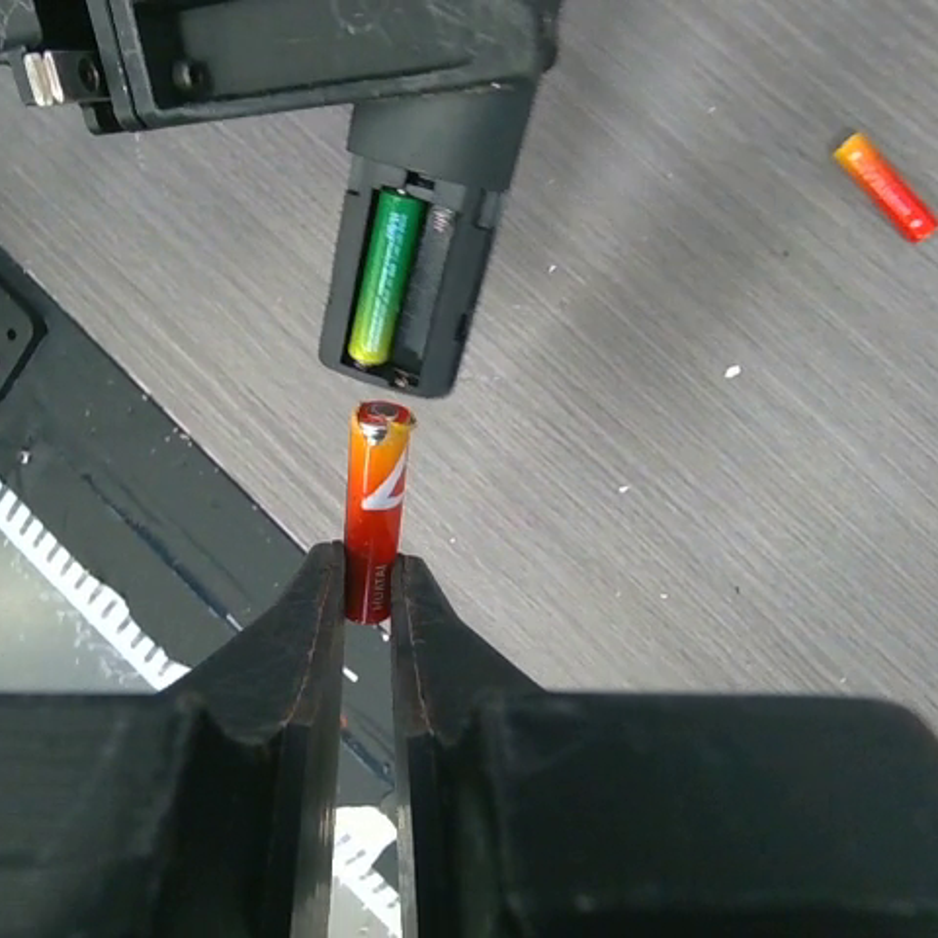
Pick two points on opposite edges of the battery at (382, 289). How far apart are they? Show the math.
Physical size ≈ 4.3 cm
Edge pixels: (366, 367), (403, 195)
Size in the image = sqrt((403 - 366)^2 + (367 - 195)^2) = 176 px
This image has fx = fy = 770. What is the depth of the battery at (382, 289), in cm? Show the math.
Depth = focal length * physical size / size in the image = 770 * 4.3 / 176 = 18.8 cm
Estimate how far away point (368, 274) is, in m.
0.19
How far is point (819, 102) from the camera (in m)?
0.26
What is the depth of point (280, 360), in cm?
35.1
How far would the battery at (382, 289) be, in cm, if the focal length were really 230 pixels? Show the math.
Depth = focal length * physical size / size in the image = 230 * 4.3 / 176 = 5.6 cm
